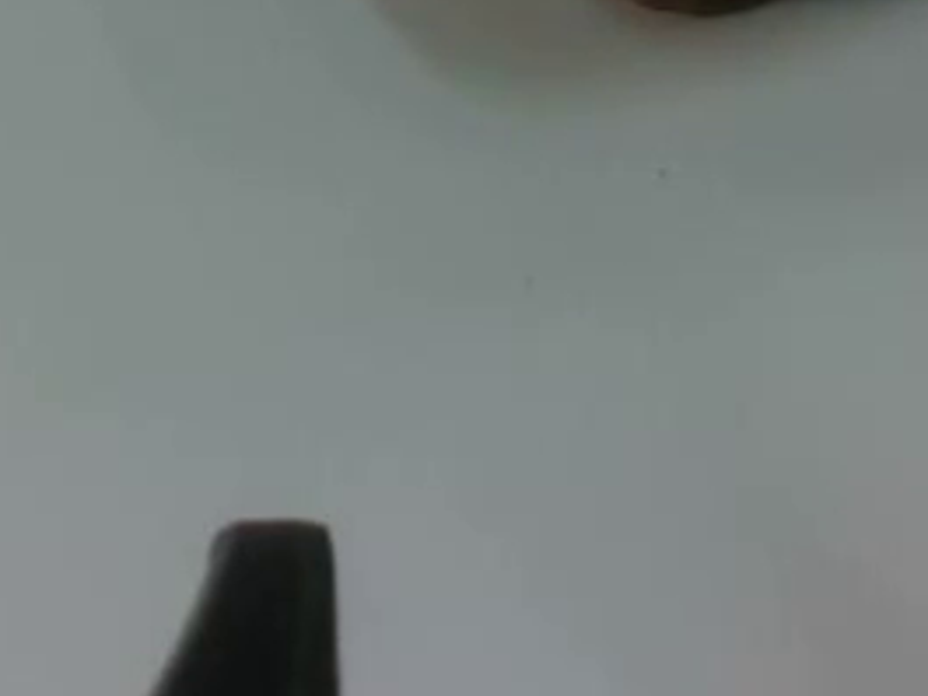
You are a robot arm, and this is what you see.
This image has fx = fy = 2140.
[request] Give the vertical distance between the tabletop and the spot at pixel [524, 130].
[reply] Approx. 0.0 cm.
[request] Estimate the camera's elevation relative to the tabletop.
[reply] Approx. 39.3 cm.
